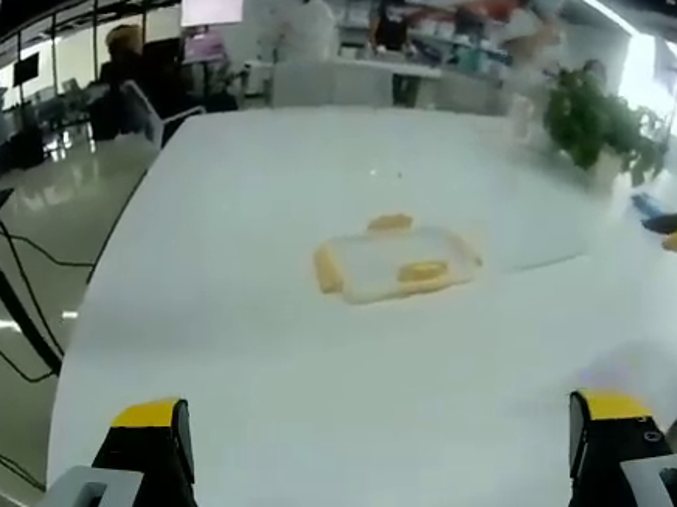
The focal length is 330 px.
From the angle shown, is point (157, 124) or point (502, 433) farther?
point (157, 124)

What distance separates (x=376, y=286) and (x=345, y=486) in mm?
217

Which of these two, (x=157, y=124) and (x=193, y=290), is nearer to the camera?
(x=193, y=290)

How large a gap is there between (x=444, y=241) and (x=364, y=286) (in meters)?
0.15

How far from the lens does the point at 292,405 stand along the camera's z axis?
0.814ft

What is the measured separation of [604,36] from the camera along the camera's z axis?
3.31 m

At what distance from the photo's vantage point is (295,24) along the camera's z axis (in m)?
1.89

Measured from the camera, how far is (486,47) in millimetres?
3790

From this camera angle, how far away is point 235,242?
423 mm

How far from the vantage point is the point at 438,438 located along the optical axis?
222 mm

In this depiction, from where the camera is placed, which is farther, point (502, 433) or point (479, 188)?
point (479, 188)

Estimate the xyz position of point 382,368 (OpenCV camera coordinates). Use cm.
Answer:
(3.8, 10.2, 27.9)

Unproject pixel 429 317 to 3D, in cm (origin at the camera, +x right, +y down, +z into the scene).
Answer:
(9.3, 6.6, 32.8)

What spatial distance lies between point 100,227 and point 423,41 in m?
5.12

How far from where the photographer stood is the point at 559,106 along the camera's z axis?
2.126ft

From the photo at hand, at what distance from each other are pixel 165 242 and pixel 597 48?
6688 mm

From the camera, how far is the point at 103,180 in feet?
7.49
